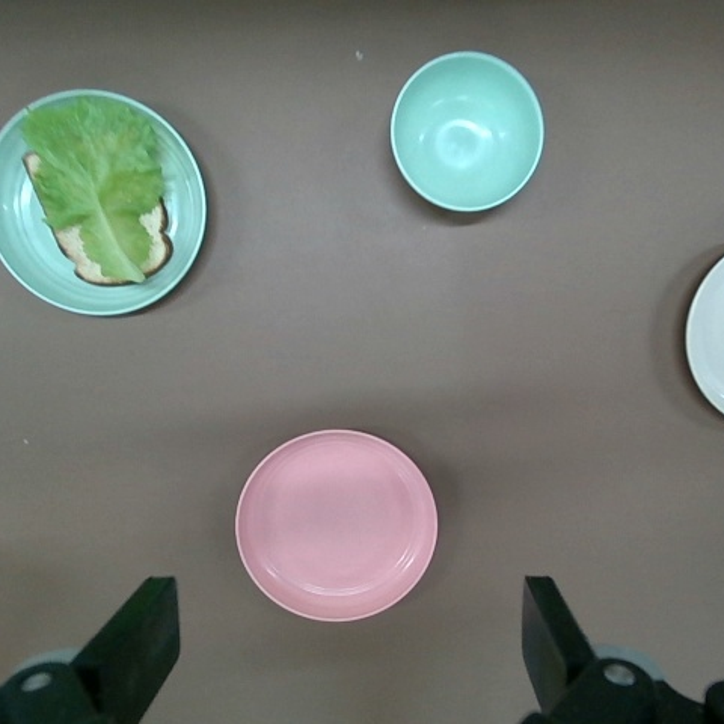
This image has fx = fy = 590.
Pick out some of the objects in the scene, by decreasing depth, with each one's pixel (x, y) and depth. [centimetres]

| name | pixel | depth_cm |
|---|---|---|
| pink plate | [335, 525] | 59.6 |
| mint green plate | [468, 128] | 54.3 |
| bread slice | [70, 242] | 53.4 |
| green lettuce leaf | [98, 171] | 51.5 |

